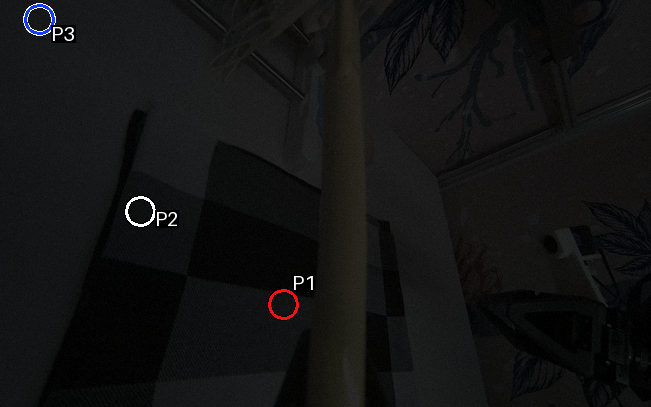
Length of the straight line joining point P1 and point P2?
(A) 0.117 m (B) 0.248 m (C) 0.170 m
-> (C)
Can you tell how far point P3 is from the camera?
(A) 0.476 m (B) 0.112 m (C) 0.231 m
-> (C)
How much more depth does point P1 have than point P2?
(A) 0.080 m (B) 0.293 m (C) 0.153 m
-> (A)
